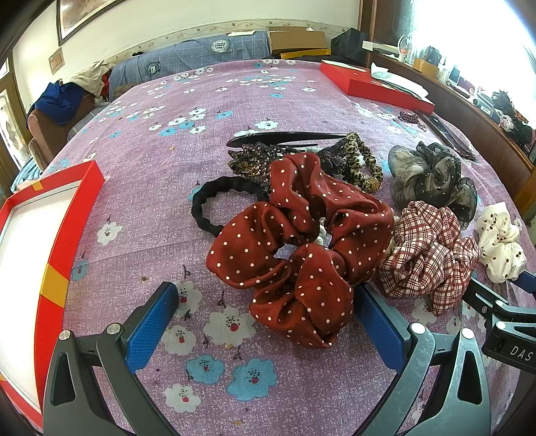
**Question:** Should the operator aim the camera further right or left to push the red box located at (356, 82) out of the frame sooner?
**Answer:** left

**Question:** Is it false that the red box located at (356, 82) sits left of the photo's centre?
**Answer:** yes

